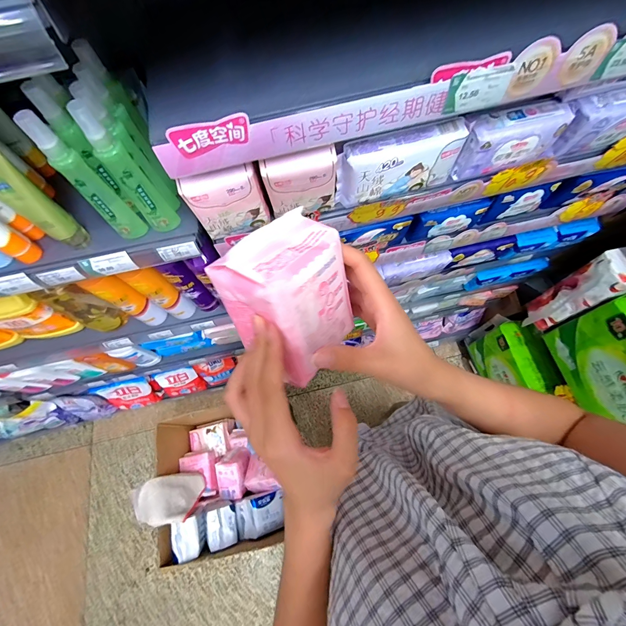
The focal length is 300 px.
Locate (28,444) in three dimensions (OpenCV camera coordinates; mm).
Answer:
(-1352, 623, 1432)

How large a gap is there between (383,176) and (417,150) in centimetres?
5.4

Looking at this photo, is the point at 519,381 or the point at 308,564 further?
the point at 519,381

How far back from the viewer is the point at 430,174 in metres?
0.46

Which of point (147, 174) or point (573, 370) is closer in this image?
point (147, 174)

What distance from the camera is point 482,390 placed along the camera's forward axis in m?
0.28

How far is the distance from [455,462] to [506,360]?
3.561 ft

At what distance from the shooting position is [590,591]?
146 mm

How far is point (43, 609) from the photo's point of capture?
118.5 cm

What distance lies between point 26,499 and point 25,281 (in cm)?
148.5

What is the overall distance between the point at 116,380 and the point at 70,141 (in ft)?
3.26

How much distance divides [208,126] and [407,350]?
0.30 meters

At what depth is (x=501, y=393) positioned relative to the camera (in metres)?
0.30

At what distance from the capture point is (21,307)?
2.010ft

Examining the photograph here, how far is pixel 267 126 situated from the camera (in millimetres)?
326

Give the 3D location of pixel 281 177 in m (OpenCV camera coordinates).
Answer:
(-0.041, -0.175, 0.389)

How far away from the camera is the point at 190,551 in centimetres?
71.6

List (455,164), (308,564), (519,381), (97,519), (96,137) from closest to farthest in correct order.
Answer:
(308,564) < (96,137) < (455,164) < (519,381) < (97,519)

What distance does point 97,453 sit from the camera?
142.2 cm

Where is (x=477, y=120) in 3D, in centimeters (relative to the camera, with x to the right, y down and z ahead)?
(23.6, -27.5, 43.0)

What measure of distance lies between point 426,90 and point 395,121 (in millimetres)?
41

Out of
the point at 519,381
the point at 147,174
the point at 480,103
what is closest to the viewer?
the point at 480,103
